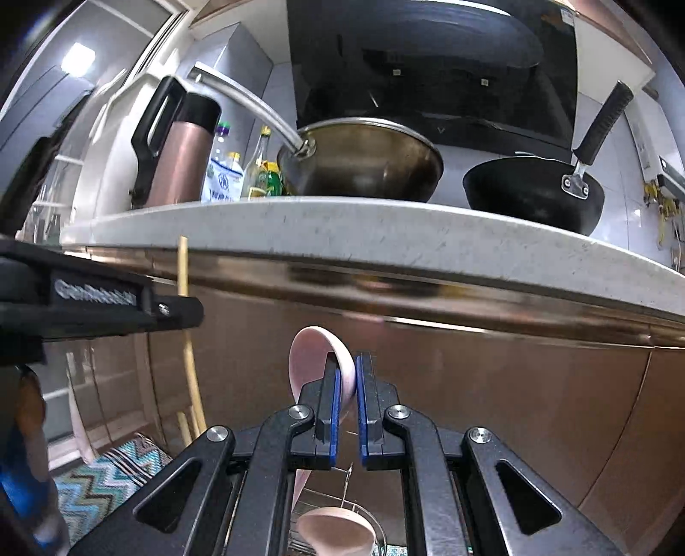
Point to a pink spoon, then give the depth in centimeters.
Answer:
(312,355), 13.0 centimeters

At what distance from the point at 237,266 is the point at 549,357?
10.33 inches

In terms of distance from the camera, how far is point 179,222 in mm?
218

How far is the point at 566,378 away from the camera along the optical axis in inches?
5.90

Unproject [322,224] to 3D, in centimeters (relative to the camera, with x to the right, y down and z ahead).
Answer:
(-1.9, -4.8, 18.3)

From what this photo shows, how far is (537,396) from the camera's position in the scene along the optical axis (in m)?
0.16

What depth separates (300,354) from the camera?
0.437ft

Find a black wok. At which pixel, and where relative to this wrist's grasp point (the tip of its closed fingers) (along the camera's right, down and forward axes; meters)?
[531,188], offset (0.293, -0.203, 0.196)

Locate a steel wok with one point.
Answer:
(364,162)

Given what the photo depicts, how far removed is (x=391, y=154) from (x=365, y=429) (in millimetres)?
396

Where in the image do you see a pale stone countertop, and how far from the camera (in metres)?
(385, 231), 0.173 metres

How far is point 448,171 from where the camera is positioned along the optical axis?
689 mm

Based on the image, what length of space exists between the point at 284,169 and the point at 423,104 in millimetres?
477

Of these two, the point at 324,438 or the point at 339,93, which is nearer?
the point at 324,438

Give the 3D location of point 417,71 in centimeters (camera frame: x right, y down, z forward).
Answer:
(18.8, -59.9, 51.1)

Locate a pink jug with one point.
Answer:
[180,162]

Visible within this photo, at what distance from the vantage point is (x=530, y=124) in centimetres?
51.7

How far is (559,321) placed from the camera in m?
0.15

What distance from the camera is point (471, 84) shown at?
0.50 m

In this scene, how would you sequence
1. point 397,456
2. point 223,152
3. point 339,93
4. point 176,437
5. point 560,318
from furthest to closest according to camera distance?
point 339,93, point 223,152, point 176,437, point 560,318, point 397,456

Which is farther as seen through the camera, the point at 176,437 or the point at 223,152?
the point at 223,152

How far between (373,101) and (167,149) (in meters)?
0.58
